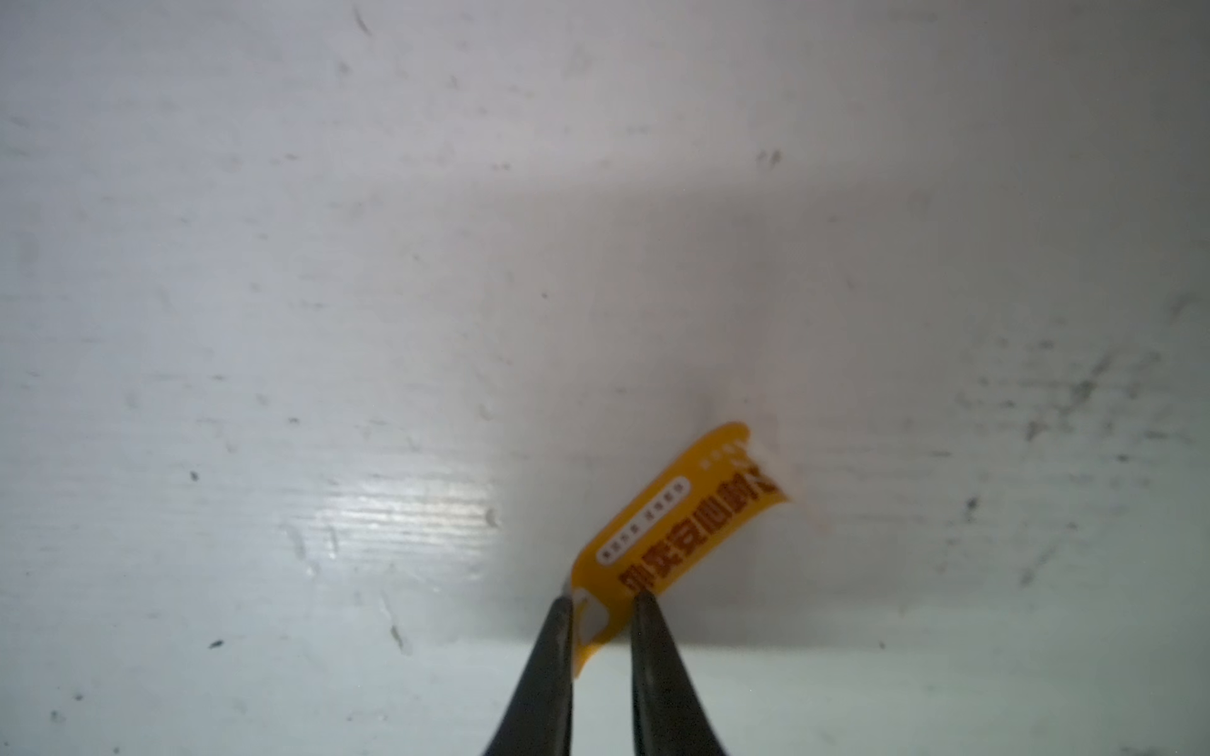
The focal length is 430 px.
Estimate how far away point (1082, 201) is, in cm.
6.7
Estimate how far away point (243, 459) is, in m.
0.077
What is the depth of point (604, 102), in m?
0.064
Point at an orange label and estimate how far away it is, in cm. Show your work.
Location: (712, 489)
Endpoints: (574, 611), (752, 461)
Size in the image = √((752 − 574)² + (611 − 461)²) = 233 px
Actual size ≈ 4.6 cm
Depth = focal length × actual size / size in the image = 430 × 4.6 / 233 = 8.5 cm
